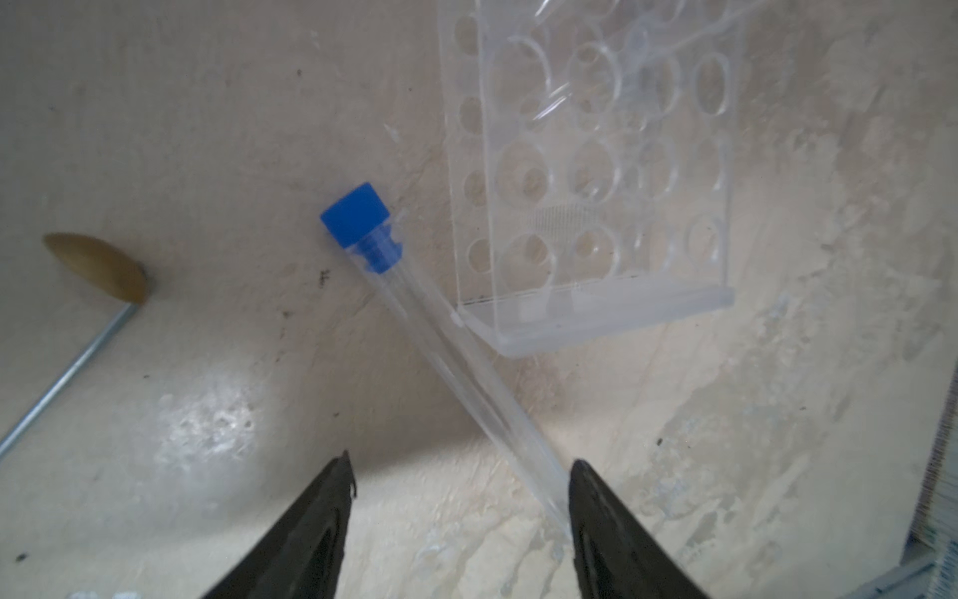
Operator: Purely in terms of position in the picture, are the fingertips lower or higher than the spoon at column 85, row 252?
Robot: lower
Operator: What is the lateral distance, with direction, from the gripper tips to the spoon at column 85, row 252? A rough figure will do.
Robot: 8 centimeters to the left
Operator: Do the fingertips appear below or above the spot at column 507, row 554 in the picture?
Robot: above
